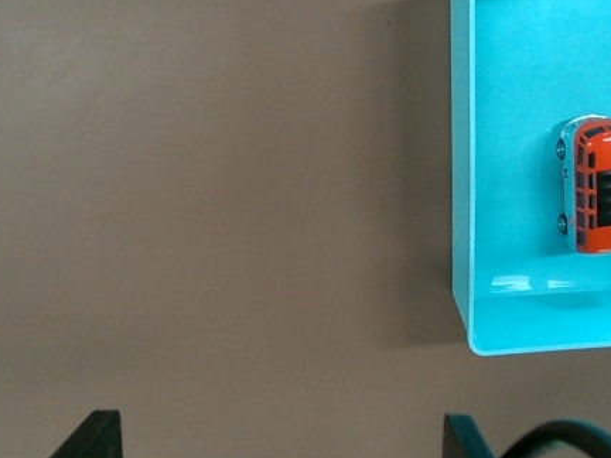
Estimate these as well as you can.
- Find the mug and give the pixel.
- No mug in view, so I can't say.
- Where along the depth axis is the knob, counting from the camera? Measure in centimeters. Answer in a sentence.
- I don't see any knob in this image.
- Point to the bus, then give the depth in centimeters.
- (606, 184), 44.3 cm
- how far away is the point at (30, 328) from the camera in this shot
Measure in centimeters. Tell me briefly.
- Roughly 56.4 cm from the viewpoint.
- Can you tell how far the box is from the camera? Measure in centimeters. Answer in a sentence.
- I'd estimate 49.1 cm.
